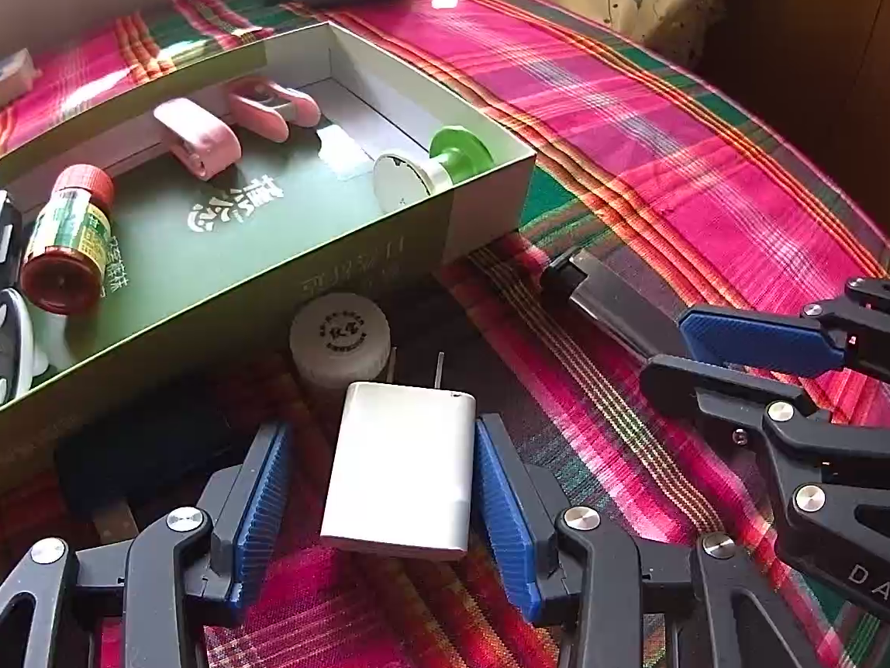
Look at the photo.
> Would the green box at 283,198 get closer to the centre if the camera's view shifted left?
yes
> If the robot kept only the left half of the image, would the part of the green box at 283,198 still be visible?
yes
